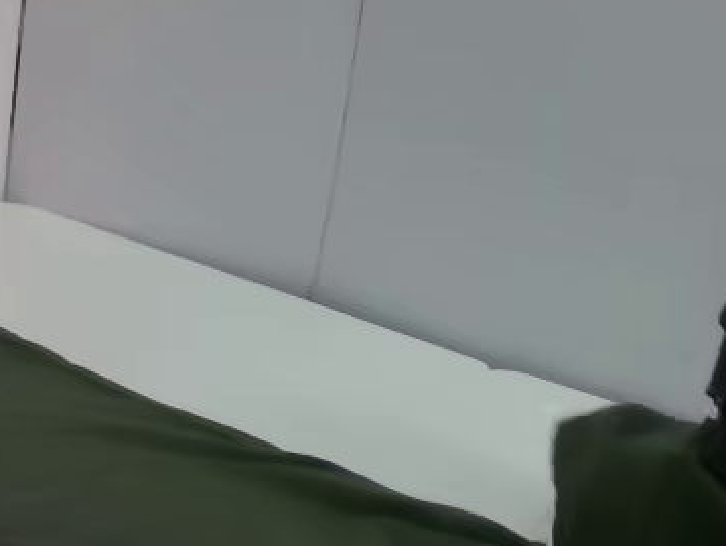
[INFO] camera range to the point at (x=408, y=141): 105 cm
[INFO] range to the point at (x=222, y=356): 90 cm
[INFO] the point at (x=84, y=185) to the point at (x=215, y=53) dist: 22 cm
